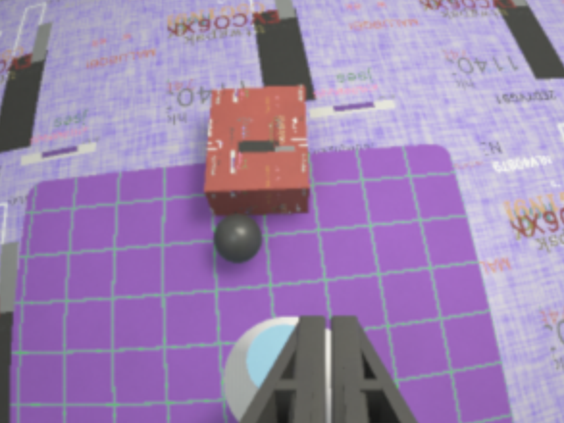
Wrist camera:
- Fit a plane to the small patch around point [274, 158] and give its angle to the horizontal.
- approx. 0 deg
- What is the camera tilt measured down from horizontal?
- approx. 64 deg
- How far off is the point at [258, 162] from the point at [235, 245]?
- approx. 7.0cm
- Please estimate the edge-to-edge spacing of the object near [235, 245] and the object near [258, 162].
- approx. 1.0cm
